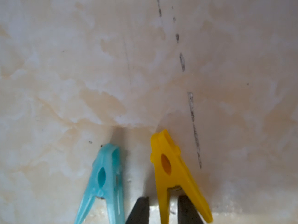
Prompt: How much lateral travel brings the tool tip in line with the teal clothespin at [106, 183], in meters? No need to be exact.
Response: 0.03m left.

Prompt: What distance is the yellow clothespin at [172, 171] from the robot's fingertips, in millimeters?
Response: Distance is 30mm.

